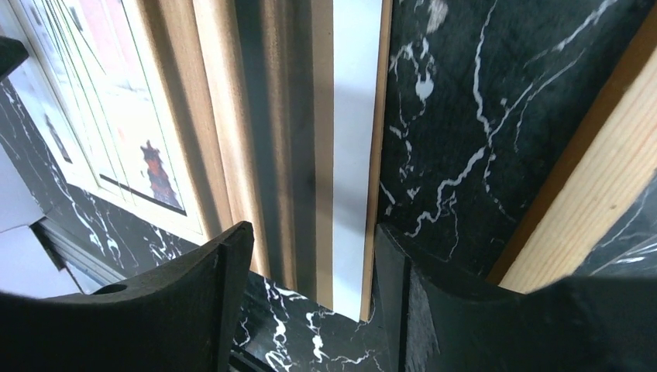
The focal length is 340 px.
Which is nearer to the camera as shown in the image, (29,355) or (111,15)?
(29,355)

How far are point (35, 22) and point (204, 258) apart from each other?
0.698 ft

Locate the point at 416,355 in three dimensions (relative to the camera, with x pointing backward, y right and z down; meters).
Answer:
(-0.080, 0.021, 0.040)

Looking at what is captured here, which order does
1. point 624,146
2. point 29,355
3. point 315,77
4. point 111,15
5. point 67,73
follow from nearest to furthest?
point 29,355 < point 624,146 < point 315,77 < point 111,15 < point 67,73

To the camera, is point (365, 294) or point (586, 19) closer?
point (586, 19)

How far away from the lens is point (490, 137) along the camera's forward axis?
4.27 inches

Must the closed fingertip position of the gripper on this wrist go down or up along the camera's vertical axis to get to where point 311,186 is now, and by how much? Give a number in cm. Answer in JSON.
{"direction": "up", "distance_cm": 1.9}

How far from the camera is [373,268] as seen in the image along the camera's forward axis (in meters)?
0.169

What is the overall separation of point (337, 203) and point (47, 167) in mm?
336

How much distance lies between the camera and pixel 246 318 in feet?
0.911

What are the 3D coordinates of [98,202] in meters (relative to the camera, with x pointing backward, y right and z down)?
(-0.311, -0.215, 0.012)

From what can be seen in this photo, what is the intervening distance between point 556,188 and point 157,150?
8.12 inches

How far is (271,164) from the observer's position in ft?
0.529

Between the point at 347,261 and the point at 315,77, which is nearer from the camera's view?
the point at 315,77

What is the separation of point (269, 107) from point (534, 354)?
127 mm

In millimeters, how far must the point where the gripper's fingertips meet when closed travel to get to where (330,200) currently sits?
16

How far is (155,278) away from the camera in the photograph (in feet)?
0.272

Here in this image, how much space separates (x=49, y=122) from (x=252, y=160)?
218 mm

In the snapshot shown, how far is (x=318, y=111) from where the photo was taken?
0.132 metres

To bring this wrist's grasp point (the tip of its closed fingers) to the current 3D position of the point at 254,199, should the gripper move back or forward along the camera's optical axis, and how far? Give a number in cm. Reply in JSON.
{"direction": "forward", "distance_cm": 3.3}

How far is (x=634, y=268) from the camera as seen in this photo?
0.107 meters

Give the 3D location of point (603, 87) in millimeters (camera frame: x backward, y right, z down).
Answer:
(-87, 72, -26)

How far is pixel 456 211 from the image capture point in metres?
0.128

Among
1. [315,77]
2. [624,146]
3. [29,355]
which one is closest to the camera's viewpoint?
[29,355]

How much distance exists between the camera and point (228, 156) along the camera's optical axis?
0.174m

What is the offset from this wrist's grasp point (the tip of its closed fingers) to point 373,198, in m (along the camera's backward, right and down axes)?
(0.007, 0.027, -0.014)

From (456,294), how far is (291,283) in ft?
0.506
